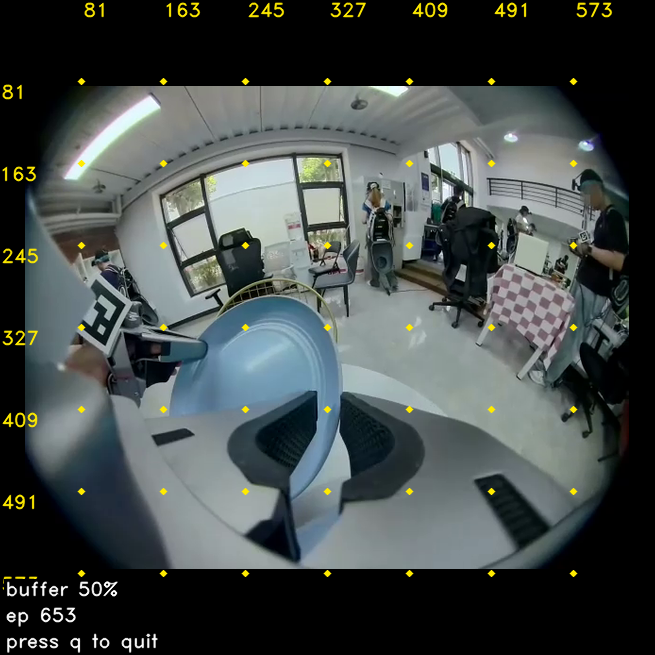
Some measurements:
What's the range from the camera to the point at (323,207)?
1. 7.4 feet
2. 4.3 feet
1
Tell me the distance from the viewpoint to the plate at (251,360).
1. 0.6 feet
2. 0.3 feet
1
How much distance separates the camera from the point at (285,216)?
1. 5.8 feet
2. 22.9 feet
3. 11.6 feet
1
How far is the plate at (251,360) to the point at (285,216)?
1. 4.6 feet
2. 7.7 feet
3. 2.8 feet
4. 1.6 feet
2
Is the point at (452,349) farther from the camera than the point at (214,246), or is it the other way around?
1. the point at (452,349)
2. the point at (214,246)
2
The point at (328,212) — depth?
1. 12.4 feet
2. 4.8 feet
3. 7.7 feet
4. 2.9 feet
3
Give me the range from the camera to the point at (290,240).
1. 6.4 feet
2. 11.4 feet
1
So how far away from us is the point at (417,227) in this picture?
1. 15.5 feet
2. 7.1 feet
2
